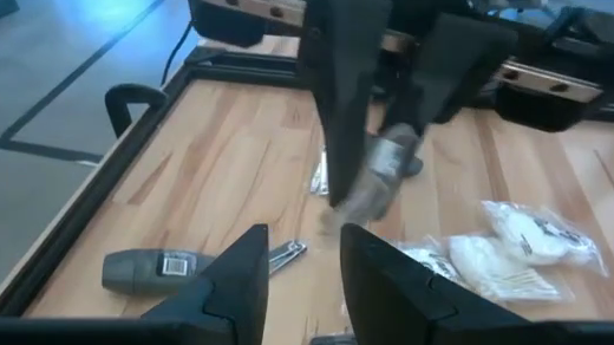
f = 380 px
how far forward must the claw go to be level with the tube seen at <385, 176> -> 1.0 inches.
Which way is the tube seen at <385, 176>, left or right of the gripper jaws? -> Right.
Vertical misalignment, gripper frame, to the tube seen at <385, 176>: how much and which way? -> Up by 0.4 inches.
